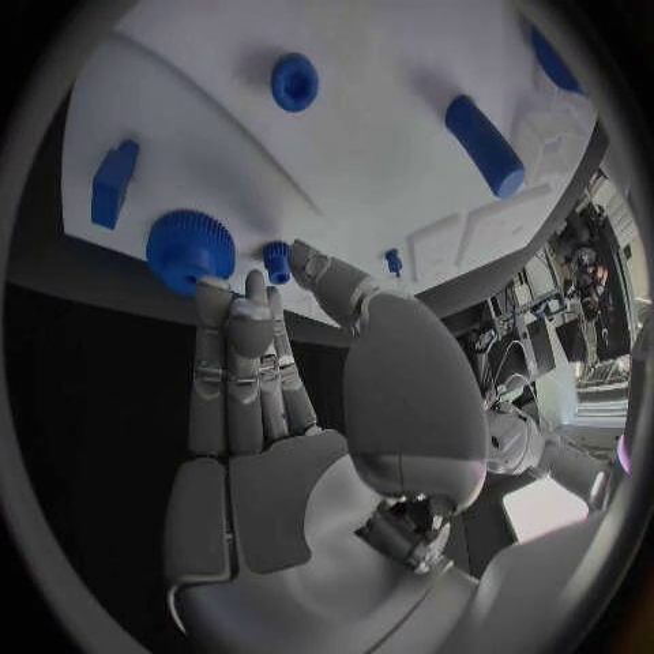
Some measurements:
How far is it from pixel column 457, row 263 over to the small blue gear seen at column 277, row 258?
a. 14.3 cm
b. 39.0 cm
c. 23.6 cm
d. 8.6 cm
c
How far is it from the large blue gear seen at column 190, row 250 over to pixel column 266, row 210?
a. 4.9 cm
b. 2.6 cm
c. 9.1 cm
a
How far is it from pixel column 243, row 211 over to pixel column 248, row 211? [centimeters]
0.3 cm
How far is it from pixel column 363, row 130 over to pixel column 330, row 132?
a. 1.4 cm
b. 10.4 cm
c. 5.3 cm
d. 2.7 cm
a
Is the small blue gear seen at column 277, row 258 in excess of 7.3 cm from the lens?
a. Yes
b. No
a
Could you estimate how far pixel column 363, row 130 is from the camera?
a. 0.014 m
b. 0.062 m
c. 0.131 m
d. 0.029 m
b
